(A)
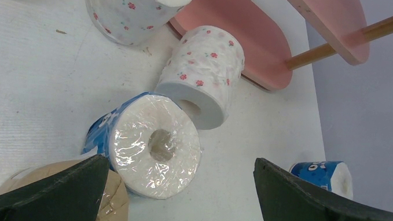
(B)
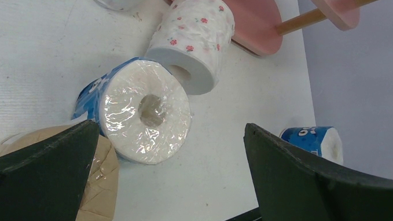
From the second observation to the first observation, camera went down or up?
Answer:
Up
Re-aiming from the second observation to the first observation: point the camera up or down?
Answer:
Up
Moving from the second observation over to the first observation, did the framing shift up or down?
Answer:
Up
